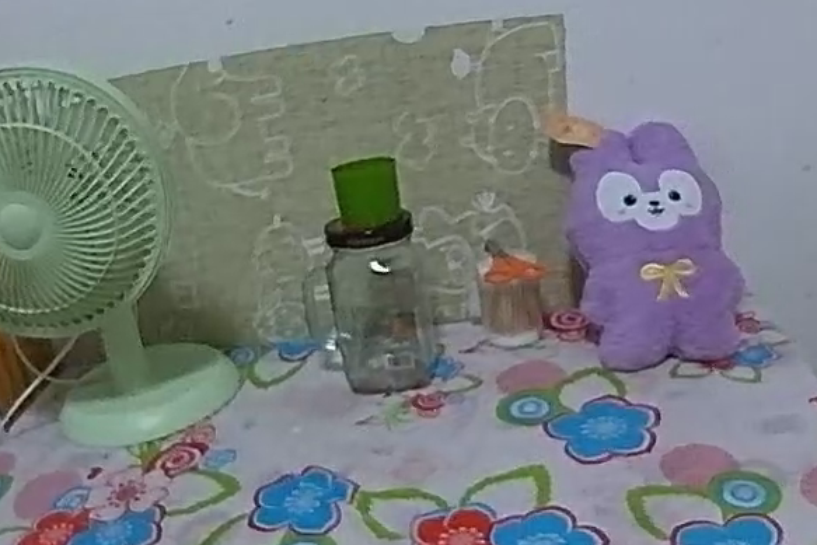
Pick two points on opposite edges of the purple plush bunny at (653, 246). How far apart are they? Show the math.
Real size ≈ 12.1 cm
Endpoints: (581, 261), (720, 233)
Apparent size = √((720 - 581)² + (261 - 233)²) = 142 px
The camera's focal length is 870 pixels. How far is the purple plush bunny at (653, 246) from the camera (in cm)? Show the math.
Depth = focal length × real size / apparent size = 870 × 12.1 / 142 = 74.1 cm
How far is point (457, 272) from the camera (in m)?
0.828
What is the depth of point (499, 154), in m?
0.784
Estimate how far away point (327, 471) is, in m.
0.610
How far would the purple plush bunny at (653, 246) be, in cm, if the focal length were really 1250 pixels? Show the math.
Depth = focal length × real size / apparent size = 1250 × 12.1 / 142 = 106.5 cm
